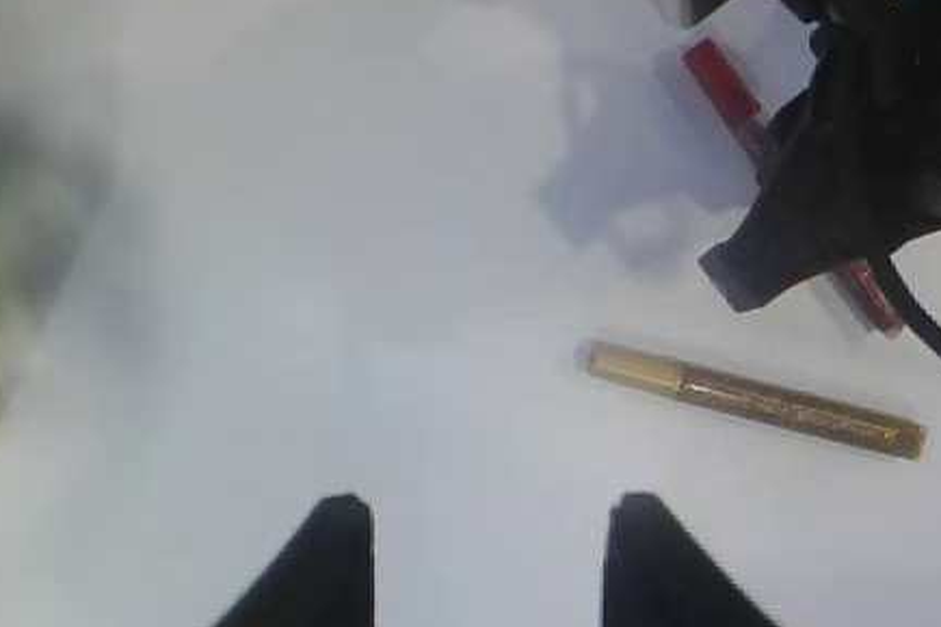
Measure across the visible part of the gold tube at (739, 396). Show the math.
Actual size ≈ 12.8 cm
Endpoints: (582, 356), (921, 443)
Apparent size = √((921 − 582)² + (443 − 356)²) = 350 px
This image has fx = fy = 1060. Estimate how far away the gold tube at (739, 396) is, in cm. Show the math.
Distance = focal length × actual size ÷ apparent size = 1060 × 12.8 ÷ 350 = 38.8 cm
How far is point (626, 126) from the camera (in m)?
0.391
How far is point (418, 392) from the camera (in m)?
0.379
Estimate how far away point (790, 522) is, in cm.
39.7
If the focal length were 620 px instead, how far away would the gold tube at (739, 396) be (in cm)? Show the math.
Distance = focal length × actual size ÷ apparent size = 620 × 12.8 ÷ 350 = 22.7 cm
